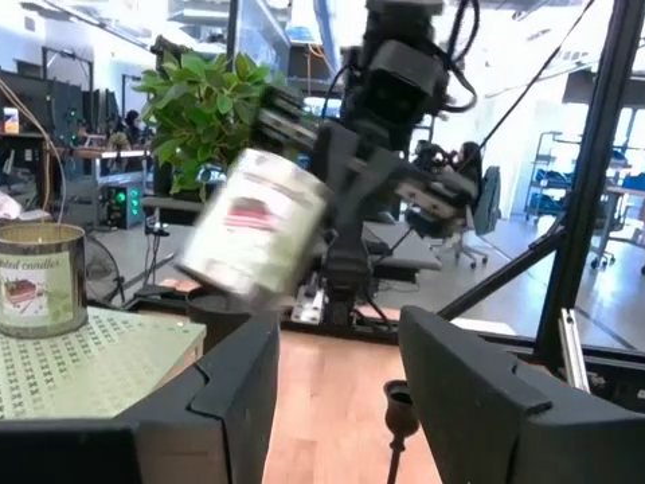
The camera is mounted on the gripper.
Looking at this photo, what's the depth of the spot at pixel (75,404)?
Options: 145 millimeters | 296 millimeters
296 millimeters
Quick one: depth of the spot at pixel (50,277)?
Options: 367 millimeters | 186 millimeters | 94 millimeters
367 millimeters
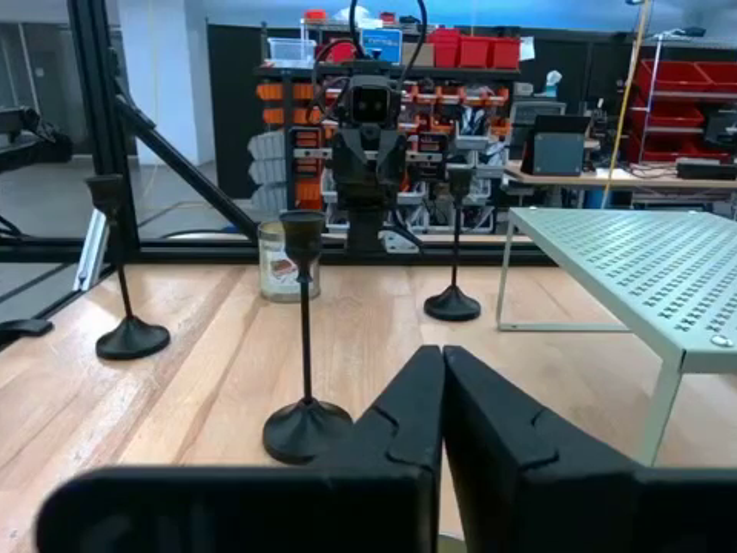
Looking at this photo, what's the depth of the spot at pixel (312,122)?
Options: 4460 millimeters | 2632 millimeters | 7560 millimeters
2632 millimeters
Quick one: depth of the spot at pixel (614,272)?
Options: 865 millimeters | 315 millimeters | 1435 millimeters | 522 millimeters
315 millimeters
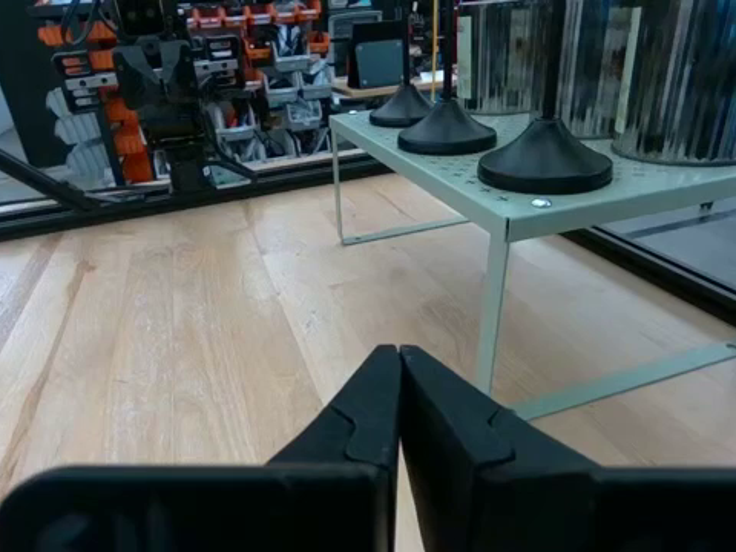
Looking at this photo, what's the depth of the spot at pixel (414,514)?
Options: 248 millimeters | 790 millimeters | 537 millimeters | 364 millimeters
248 millimeters
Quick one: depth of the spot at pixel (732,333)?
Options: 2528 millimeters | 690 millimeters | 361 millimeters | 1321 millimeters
361 millimeters
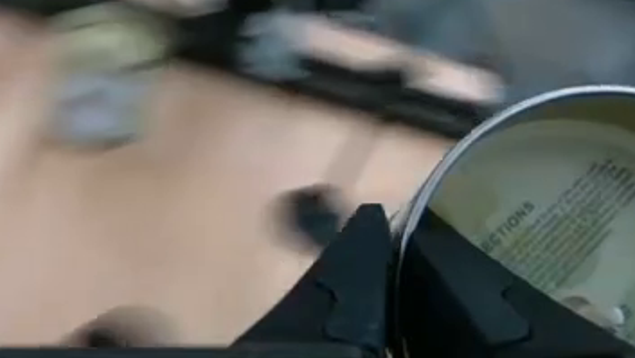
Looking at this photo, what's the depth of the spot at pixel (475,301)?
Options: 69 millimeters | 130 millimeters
69 millimeters
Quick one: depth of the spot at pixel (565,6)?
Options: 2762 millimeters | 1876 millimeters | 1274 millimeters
2762 millimeters
